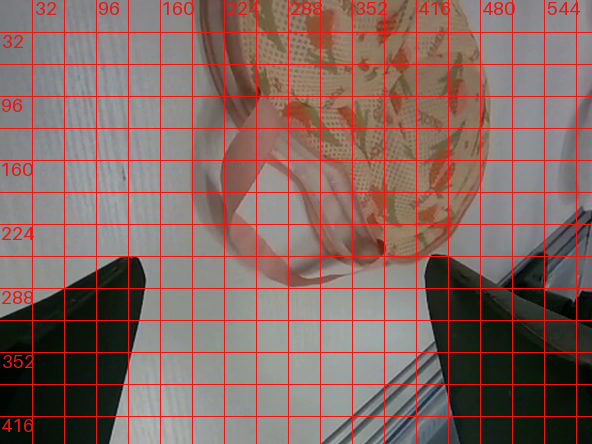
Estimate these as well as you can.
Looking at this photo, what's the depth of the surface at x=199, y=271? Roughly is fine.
28 centimetres
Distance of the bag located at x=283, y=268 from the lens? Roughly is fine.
33 centimetres
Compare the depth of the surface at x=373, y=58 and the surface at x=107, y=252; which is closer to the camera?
the surface at x=107, y=252
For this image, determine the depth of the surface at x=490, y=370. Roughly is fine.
11 centimetres
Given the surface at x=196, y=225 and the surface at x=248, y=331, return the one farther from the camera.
the surface at x=248, y=331
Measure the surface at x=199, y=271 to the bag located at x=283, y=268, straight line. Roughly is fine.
7 centimetres
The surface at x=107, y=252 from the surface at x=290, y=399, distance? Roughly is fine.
20 centimetres
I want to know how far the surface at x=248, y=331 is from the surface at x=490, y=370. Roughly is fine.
23 centimetres
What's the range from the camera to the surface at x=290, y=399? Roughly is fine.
38 centimetres
